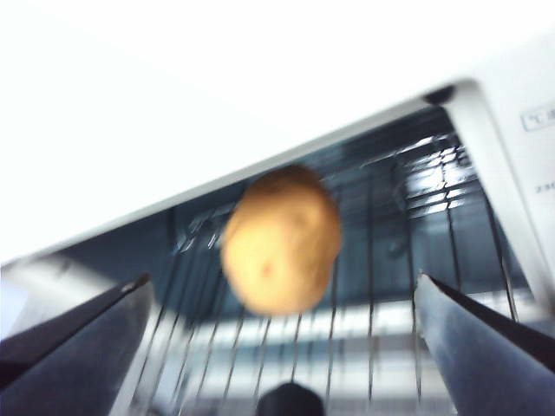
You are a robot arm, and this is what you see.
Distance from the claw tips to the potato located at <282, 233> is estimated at 5.8 cm.
